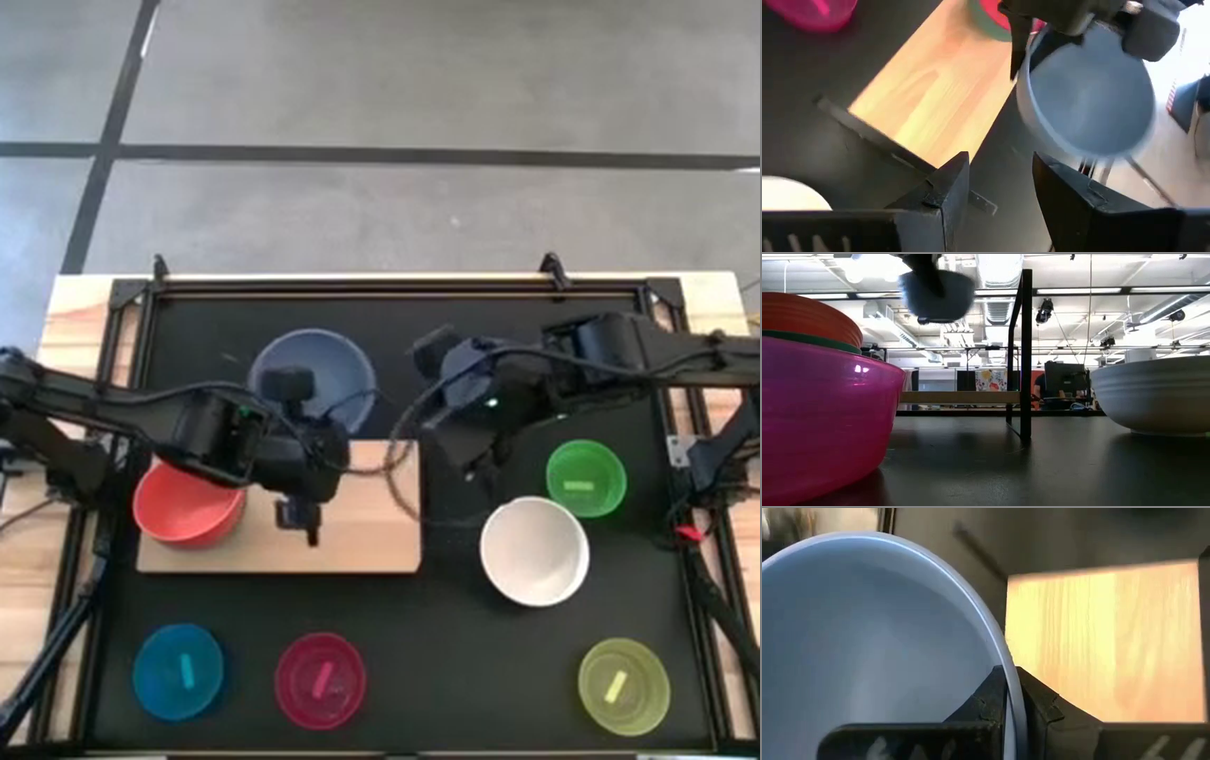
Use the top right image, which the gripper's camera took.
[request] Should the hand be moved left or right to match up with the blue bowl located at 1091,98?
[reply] I'd say right.
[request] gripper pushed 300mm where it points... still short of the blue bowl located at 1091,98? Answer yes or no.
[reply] no
